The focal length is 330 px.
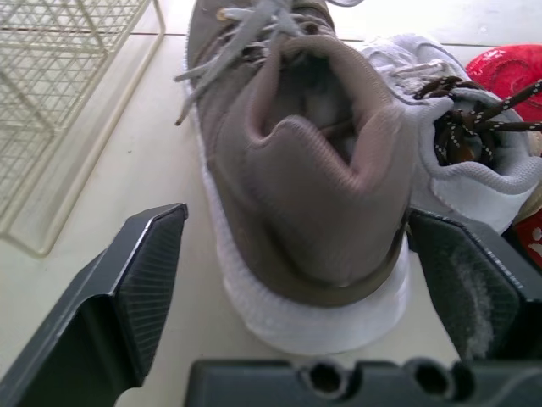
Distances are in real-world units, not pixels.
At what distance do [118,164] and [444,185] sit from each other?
0.625 feet

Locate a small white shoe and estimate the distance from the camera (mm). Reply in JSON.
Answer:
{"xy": [457, 181], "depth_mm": 135}

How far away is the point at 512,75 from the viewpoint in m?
0.187

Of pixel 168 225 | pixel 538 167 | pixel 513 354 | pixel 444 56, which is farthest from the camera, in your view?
pixel 444 56

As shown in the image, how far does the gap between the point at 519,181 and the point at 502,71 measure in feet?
0.314

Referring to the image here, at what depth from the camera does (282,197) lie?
0.082 m

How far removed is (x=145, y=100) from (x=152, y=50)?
5.4cm

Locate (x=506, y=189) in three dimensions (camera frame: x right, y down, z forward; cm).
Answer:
(9.4, -0.5, 12.9)

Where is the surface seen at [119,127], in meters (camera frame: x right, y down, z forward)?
(-0.105, -0.053, 0.234)

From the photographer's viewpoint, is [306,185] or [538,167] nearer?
[306,185]

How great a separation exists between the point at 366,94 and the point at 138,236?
64 millimetres

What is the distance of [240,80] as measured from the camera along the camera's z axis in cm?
11.2

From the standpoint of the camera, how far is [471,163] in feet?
0.434

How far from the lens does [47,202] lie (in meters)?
0.205

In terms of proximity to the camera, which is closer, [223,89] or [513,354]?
[513,354]

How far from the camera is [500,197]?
0.131 metres

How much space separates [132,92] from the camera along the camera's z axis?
0.823 feet

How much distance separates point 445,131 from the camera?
0.485ft
